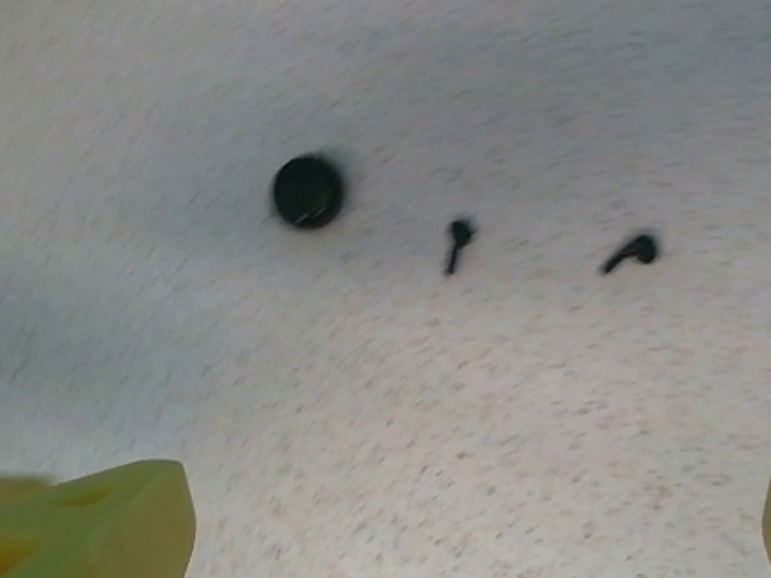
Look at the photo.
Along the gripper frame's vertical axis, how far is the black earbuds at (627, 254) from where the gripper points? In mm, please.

The gripper's vertical error to the black earbuds at (627, 254), expressed in its own frame, is 105 millimetres down.

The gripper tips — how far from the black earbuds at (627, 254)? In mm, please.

approx 297 millimetres

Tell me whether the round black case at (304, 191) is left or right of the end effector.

Left for the round black case at (304, 191).

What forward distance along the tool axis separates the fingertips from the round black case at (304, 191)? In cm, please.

About 33.4 centimetres along the axis.

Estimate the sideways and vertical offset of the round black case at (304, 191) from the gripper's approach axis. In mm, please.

The gripper should go 102 millimetres left and 98 millimetres down.

